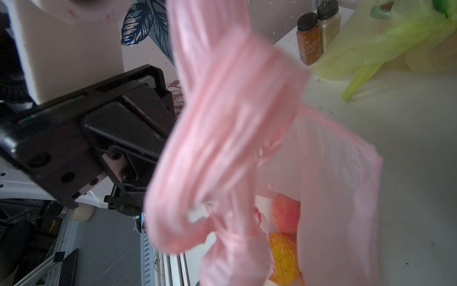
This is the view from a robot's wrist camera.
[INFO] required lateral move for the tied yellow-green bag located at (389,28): Right
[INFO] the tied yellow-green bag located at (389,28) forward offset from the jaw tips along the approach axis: 208 mm
